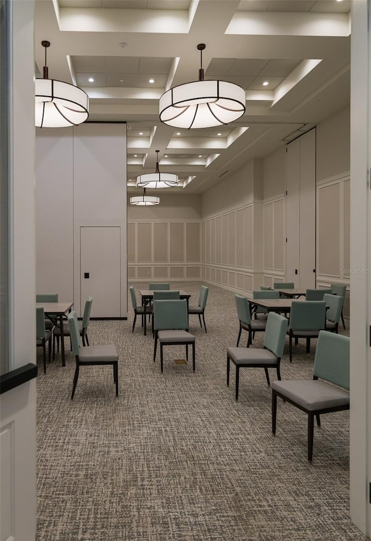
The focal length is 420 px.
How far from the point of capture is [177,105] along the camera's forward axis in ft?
20.1

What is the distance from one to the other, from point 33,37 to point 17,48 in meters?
0.16

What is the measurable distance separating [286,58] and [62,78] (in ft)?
14.6

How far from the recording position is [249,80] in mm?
9156

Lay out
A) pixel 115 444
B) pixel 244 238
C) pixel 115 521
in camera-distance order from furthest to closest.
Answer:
pixel 244 238, pixel 115 444, pixel 115 521

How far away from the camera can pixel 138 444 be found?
359 cm

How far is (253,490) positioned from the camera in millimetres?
2875

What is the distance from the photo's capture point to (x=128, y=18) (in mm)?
6566

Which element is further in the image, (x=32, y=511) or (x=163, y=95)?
(x=163, y=95)

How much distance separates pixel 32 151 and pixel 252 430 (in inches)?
120

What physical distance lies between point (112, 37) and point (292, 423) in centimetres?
633

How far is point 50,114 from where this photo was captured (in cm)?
730

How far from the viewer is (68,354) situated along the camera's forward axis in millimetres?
6855

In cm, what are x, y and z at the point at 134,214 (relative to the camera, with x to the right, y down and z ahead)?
(-268, -299, 2202)

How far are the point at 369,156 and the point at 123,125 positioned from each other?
891 centimetres

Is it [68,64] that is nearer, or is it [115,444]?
[115,444]

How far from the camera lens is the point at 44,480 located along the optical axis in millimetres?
3004

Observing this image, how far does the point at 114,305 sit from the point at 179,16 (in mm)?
6498

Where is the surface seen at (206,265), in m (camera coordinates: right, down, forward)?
(1.09, -0.25, 21.47)

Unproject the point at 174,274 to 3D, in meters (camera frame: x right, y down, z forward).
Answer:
(-0.58, 0.20, 22.53)

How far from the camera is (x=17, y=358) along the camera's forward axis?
2.16 meters

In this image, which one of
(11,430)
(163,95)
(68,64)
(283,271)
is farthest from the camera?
(283,271)

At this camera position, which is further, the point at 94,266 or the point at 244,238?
the point at 244,238
